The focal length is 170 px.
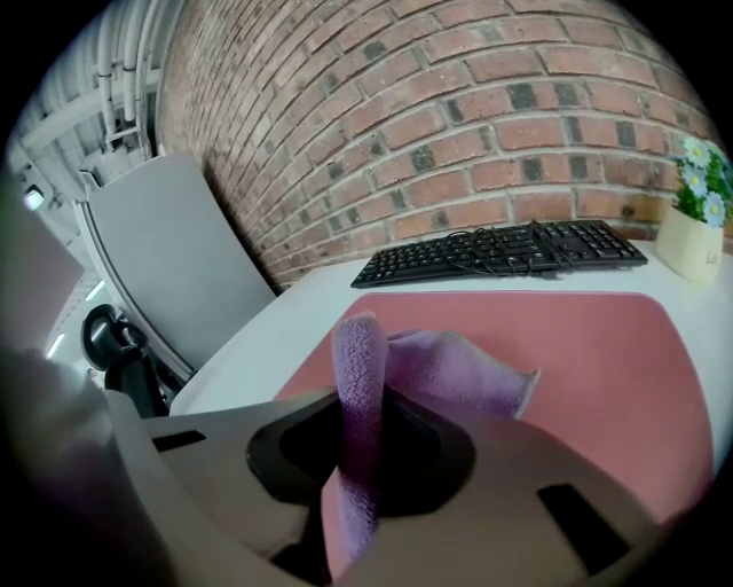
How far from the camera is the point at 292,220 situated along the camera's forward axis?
0.50m

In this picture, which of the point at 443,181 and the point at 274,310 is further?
the point at 274,310

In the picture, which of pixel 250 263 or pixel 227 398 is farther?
pixel 250 263

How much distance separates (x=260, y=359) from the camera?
0.26 meters

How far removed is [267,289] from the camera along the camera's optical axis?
29.26 inches

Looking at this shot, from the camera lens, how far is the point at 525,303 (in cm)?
13.7

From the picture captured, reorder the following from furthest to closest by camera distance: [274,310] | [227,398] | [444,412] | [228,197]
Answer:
[228,197] → [274,310] → [227,398] → [444,412]

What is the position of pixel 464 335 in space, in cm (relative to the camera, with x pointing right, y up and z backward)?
(9.0, -3.4, -14.5)

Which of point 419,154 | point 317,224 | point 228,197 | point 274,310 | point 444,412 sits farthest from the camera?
point 228,197

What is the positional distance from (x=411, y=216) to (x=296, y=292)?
0.35 meters

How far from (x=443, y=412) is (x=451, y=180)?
1.091ft

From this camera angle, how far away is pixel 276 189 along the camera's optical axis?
0.45m

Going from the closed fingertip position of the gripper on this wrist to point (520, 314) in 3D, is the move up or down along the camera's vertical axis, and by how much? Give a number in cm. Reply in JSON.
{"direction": "up", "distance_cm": 3.8}

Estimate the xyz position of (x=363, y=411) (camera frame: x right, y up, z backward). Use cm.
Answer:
(-0.2, -6.0, -8.3)

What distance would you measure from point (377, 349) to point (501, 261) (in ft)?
0.61

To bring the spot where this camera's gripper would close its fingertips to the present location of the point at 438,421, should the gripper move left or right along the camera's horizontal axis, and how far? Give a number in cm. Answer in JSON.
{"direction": "right", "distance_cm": 3.7}

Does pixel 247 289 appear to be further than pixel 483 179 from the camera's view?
Yes

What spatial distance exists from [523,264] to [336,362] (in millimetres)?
220

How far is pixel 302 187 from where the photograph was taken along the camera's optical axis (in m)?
0.40

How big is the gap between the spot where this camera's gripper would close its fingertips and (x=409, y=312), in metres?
0.12

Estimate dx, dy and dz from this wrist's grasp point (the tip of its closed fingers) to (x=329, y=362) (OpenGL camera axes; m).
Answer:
(-0.036, -0.020, -0.081)

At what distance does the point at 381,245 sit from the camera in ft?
1.35

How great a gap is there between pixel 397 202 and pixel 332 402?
35.7 cm

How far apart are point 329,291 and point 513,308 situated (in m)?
0.32

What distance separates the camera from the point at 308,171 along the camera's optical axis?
0.36 metres

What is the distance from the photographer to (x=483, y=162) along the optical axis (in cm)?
20.2

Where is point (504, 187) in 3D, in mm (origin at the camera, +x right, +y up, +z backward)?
(225, 182, -209)
